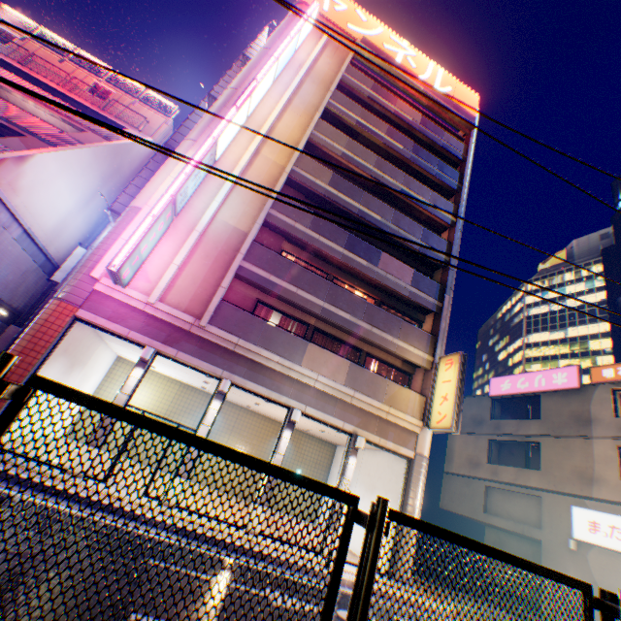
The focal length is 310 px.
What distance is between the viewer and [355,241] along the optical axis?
15.7 m

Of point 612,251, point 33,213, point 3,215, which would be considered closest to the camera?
point 3,215

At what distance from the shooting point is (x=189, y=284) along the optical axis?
12156 mm

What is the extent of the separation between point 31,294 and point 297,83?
18.1 metres

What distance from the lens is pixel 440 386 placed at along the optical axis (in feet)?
44.7

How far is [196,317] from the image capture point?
11.8 m

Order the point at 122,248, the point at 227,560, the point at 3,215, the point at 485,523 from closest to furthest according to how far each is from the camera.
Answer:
the point at 227,560, the point at 122,248, the point at 3,215, the point at 485,523

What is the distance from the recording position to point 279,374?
1234 centimetres

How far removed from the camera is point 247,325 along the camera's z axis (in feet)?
40.3

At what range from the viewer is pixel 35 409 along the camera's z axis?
36.1 feet

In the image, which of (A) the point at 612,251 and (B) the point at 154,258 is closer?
(B) the point at 154,258

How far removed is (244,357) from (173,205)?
20.6ft

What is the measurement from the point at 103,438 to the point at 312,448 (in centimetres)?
1242

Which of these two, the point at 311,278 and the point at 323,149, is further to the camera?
the point at 323,149

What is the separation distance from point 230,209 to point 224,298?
4.02 meters

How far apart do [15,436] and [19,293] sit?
758 centimetres

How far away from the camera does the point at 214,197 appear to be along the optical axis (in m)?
13.8

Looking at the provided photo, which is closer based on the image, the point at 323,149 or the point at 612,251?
the point at 323,149

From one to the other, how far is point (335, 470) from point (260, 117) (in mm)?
20226

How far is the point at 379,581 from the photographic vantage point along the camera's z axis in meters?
10.3

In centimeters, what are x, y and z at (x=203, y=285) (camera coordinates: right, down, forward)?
(-426, -98, 1234)

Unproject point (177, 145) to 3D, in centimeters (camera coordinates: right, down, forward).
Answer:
(-712, -883, 1658)

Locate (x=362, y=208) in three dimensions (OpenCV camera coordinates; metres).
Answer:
(2.78, -5.49, 16.66)
